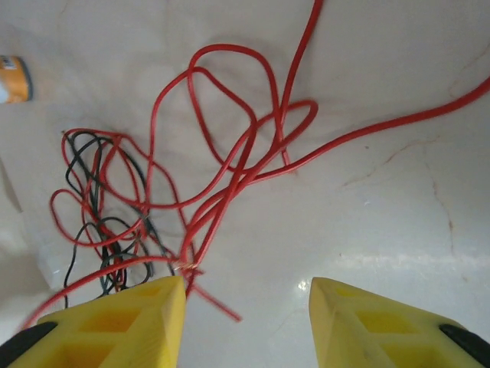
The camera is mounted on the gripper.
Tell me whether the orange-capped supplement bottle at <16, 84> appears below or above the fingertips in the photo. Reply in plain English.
The orange-capped supplement bottle at <16, 84> appears above the fingertips in the photo.
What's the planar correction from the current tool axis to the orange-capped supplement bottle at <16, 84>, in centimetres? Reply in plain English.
26.1 centimeters left and 2.1 centimeters up, then it's aligned.
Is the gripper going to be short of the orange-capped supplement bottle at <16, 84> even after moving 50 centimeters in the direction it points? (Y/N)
N.
